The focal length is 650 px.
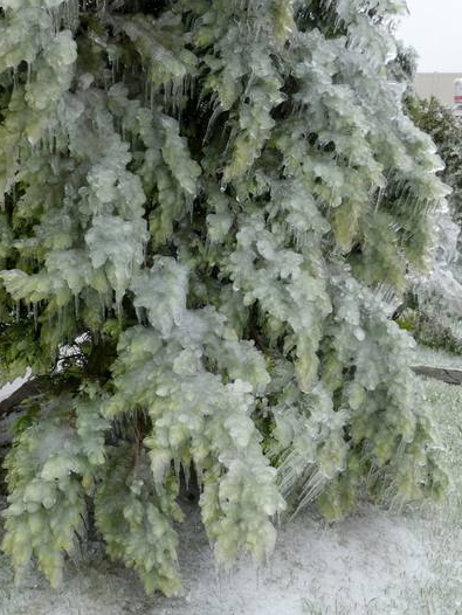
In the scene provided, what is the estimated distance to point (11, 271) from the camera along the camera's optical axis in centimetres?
270

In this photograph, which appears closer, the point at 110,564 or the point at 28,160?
the point at 28,160

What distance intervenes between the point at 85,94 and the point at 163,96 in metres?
0.42

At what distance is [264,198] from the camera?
3306mm

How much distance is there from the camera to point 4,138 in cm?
242

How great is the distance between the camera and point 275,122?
302cm

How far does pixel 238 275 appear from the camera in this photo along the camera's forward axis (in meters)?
3.08

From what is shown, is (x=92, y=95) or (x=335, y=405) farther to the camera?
(x=335, y=405)

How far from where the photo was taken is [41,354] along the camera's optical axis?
3205 mm

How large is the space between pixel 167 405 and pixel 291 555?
153 cm

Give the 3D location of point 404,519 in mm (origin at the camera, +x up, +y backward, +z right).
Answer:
(-1345, -4096, 1096)

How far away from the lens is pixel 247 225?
3163mm

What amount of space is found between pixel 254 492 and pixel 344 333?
1.11m

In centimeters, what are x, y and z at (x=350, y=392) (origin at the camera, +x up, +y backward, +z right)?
(-45, -341, 63)

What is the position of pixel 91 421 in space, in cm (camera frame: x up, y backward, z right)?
(-54, -304, -66)

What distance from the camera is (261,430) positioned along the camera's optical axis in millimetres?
3305

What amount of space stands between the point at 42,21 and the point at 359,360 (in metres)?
2.22

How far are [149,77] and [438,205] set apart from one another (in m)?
1.59

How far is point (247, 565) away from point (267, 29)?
278 centimetres

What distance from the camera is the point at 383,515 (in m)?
4.14
